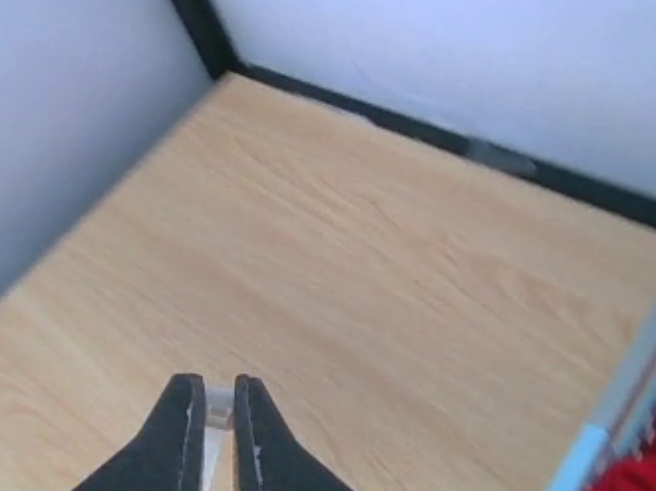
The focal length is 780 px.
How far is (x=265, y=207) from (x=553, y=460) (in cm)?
30.1

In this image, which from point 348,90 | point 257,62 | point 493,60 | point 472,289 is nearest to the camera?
point 472,289

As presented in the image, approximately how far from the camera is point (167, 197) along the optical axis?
679mm

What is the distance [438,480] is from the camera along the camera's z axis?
0.449m

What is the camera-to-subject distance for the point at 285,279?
580mm

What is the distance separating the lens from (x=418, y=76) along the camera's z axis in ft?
2.060

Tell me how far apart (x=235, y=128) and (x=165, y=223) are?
0.113m

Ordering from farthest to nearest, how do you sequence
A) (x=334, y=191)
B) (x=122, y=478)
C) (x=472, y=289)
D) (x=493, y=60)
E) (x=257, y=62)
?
(x=257, y=62)
(x=334, y=191)
(x=493, y=60)
(x=472, y=289)
(x=122, y=478)

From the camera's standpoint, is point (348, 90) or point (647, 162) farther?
point (348, 90)

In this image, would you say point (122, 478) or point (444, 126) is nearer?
point (122, 478)

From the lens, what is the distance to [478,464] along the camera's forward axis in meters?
0.449

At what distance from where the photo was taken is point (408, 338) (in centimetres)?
51.4

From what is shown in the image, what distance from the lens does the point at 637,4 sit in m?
0.452

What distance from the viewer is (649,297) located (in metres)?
0.481

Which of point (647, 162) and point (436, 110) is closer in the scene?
point (647, 162)

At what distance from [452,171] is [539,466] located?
23.5 cm

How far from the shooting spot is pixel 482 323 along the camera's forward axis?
1.658 feet

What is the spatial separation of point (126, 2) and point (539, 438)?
0.518m

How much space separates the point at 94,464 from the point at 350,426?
18.7 centimetres

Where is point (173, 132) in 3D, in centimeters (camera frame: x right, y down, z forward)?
(-14.6, -10.6, 73.5)

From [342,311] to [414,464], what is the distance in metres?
0.126

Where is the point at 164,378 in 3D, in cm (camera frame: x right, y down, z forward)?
(-12.0, 9.7, 55.6)

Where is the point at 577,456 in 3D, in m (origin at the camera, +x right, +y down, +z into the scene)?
(0.110, 0.094, 0.353)
